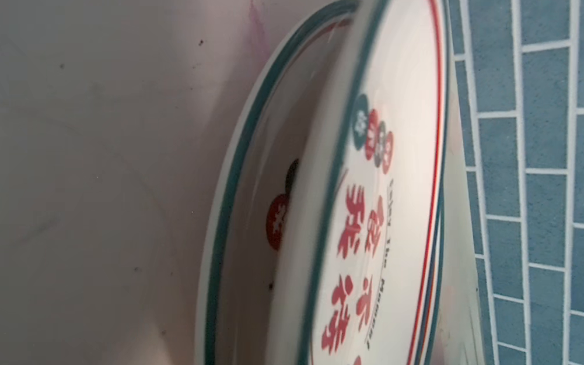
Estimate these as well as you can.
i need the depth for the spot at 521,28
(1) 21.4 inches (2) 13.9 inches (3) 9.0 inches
(2) 13.9 inches
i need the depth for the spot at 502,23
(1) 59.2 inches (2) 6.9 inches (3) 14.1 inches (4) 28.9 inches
(3) 14.1 inches
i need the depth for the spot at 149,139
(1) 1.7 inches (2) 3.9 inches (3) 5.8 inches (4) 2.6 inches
(2) 3.9 inches
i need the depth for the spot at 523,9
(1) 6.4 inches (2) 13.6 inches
(2) 13.6 inches
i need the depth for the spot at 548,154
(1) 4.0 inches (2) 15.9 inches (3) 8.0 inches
(2) 15.9 inches
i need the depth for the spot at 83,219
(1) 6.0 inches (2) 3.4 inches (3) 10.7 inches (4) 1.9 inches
(2) 3.4 inches
